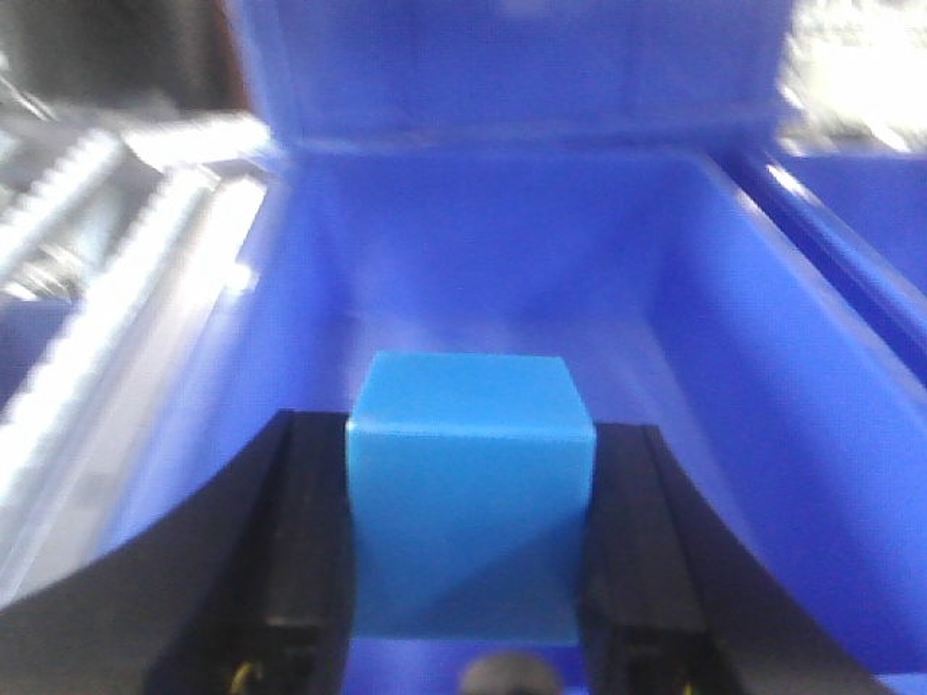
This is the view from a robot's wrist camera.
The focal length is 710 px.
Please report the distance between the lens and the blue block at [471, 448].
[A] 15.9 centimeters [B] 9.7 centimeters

B

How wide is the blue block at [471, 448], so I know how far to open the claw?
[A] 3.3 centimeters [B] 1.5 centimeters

A

